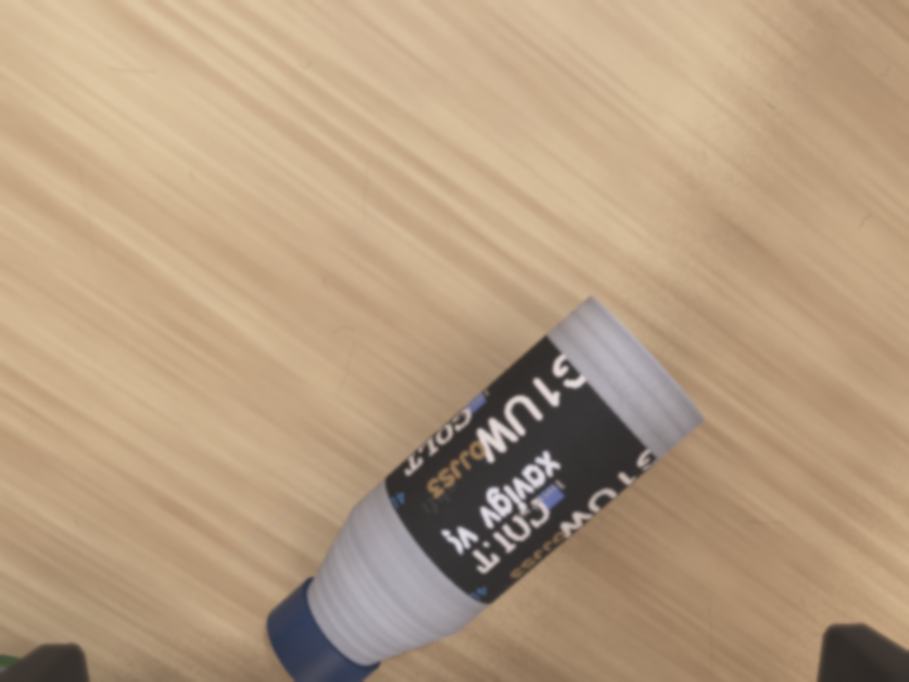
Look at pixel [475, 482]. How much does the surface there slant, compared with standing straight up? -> approx. 58°
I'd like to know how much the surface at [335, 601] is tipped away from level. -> approx. 42°
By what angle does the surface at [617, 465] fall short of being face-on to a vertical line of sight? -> approx. 24°
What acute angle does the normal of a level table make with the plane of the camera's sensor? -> approx. 78°
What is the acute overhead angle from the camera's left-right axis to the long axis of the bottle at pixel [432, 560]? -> approx. 42°
